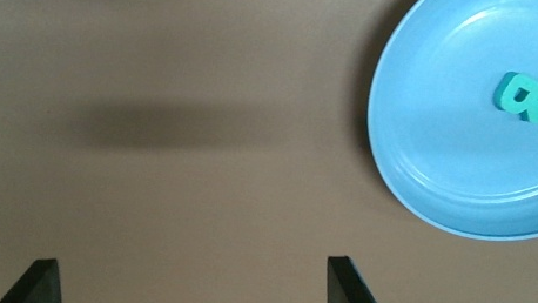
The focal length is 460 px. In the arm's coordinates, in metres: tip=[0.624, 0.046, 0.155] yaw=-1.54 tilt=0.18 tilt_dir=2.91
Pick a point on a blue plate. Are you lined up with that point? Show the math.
Blue plate: pixel (484, 99)
Spot straight below the gripper: (217, 119)
Gap right in the picture ≈ 0.179 m
Gap up in the picture ≈ 0.015 m
Picture right, in the arm's axes = (cos(yaw), sin(yaw)) = (cos(-1.54), sin(-1.54)) = (0.031, -1.000)
Picture up, in the arm's axes = (-sin(yaw), cos(yaw)) = (1.000, 0.031)
Move = gap right · picture right + gap up · picture up = 0.179 · (0.031, -1.000) + 0.015 · (1.000, 0.031) = (0.021, -0.179) m
Goal = tip + move = (0.624, 0.046) + (0.021, -0.179) = (0.645, -0.133) m
Length of the move = √(0.021² + (-0.179)²) = 0.180 m
Lined up (within 0.02 m)? 0.180 ≥ 0.02, so no
